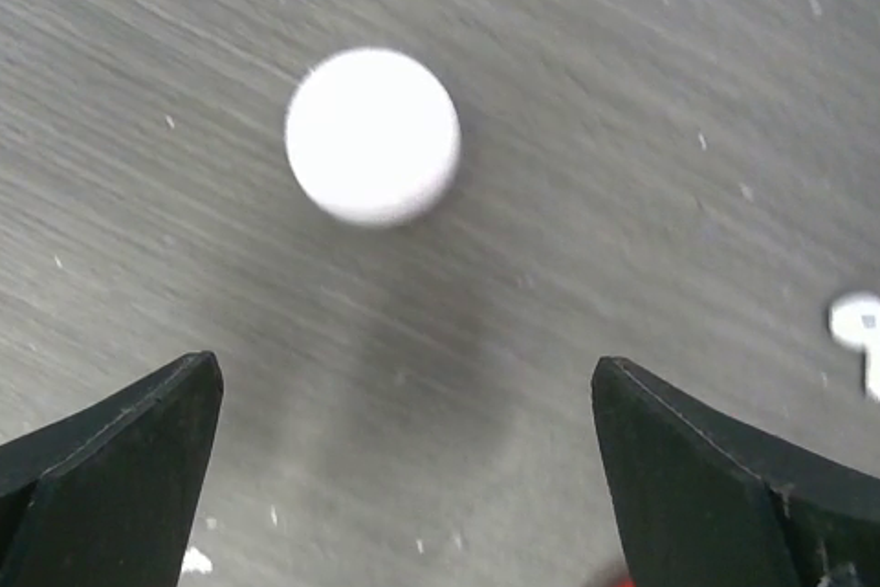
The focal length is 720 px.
measured fingertip distance to the white earbud located at (860, 318)	15.9 cm
